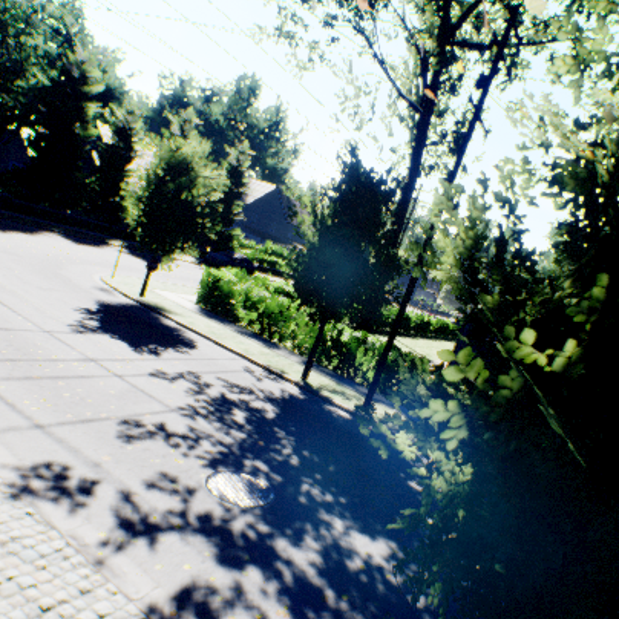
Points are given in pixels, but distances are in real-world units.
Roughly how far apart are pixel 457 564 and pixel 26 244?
24.6m

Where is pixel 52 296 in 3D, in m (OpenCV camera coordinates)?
(-7.76, -0.33, 16.22)

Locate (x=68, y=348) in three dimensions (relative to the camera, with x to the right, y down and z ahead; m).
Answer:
(-5.49, 0.95, 12.09)

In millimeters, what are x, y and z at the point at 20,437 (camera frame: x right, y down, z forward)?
(-4216, 1925, 7748)

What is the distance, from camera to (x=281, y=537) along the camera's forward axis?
7.11 metres

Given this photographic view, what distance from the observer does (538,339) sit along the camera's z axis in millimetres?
2857

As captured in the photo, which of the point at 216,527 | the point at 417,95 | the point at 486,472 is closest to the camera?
the point at 486,472

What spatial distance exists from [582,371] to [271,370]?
45.3 ft

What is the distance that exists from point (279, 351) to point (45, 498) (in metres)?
12.4

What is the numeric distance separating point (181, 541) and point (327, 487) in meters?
3.35

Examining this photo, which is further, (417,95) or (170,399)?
(417,95)

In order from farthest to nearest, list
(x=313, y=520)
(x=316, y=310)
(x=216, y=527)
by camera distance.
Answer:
(x=316, y=310)
(x=313, y=520)
(x=216, y=527)

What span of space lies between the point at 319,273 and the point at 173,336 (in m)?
5.17

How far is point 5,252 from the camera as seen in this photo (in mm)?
20160

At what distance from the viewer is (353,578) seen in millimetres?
6621

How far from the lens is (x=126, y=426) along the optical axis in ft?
29.9

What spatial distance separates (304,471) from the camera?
9508 millimetres

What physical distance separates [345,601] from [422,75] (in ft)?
71.4

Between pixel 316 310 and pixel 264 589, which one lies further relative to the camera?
pixel 316 310

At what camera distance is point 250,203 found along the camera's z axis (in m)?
75.1

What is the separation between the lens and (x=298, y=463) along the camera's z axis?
384 inches

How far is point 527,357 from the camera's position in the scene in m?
2.17

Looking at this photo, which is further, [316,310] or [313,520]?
[316,310]
